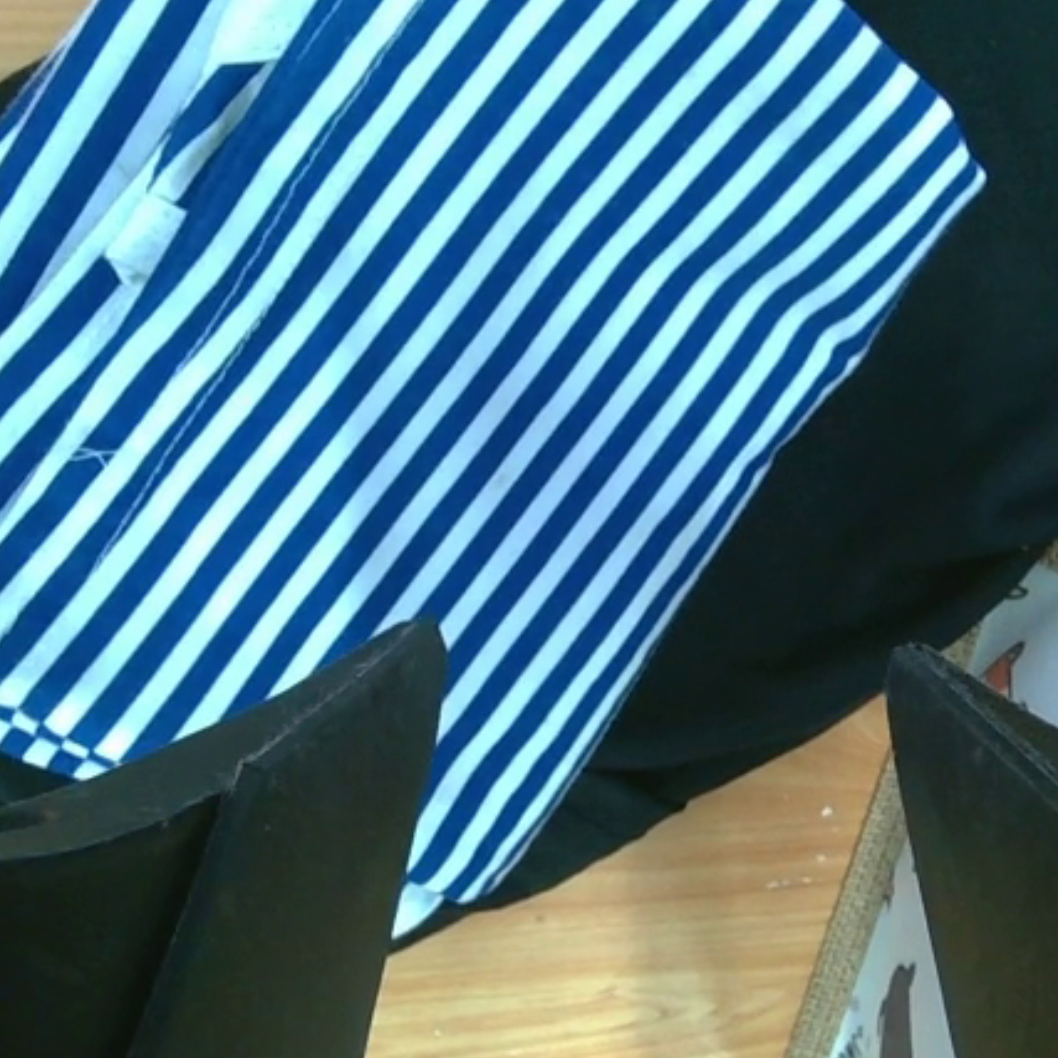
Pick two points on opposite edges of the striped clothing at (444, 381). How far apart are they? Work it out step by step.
True span: about 14.8 cm
Edge pixels: (26, 94), (705, 561)
Apparent span = sqrt((705 - 26)^2 + (561 - 94)^2) = 824 px
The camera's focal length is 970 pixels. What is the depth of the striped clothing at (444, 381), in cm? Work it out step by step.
Distance from the camera = focal length * true span / apparent span = 970 * 14.8 / 824 = 17.4 cm
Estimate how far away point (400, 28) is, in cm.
16.3
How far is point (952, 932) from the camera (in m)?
0.112
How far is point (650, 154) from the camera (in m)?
0.180
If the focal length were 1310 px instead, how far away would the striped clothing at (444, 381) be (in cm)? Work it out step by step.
Distance from the camera = focal length * true span / apparent span = 1310 * 14.8 / 824 = 23.5 cm
